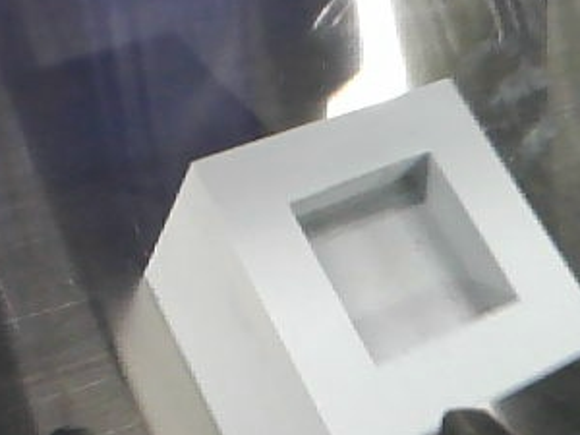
How much more remote from the camera is the surface at (540, 10) than the surface at (86, 302)? In cm, please. Tell me briefly.
Answer: Roughly 13.0 centimeters.
Given the surface at (410, 240) and the surface at (358, 16), return the one farther from the camera. Answer in a sentence.
Answer: The surface at (358, 16) sits farther back.
Judge whether the surface at (0, 178) lies more than 60 centimeters away from the camera.
Answer: No
How far off is the surface at (538, 399) from whoever took this picture? In cm, please. Answer in a sentence.
Answer: It's roughly 34.5 centimeters from the lens.
Let me know the depth of the surface at (178, 327). In cm, please. Answer in a sentence.
Answer: I'd estimate 30.9 centimeters.
